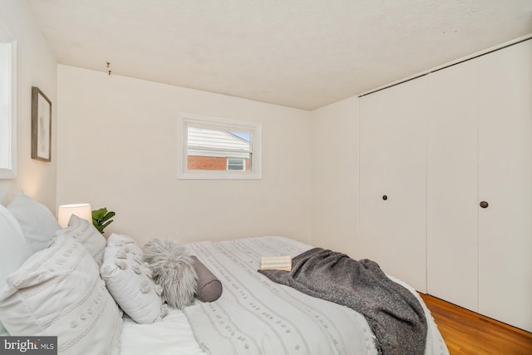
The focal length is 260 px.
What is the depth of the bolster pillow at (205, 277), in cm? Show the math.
Edges: (195, 256), (201, 301)
Real size ~ 24.4 cm
Size in the image = sqrt((201 - 195)**2 + (301 - 256)**2) = 45 px
Depth = focal length * real size / size in the image = 260 * 24.4 / 45 = 141.0 cm
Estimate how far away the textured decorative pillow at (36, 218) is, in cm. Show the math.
Edges: (19, 191), (48, 244)
Real size ~ 29.1 cm
Size in the image = sqrt((48 - 19)**2 + (244 - 191)**2) = 60 px
Depth = focal length * real size / size in the image = 260 * 29.1 / 60 = 126.1 cm
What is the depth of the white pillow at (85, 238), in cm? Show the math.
Edges: (56, 231), (101, 263)
Real size ~ 29.9 cm
Size in the image = sqrt((101 - 56)**2 + (263 - 231)**2) = 55 px
Depth = focal length * real size / size in the image = 260 * 29.9 / 55 = 141.3 cm
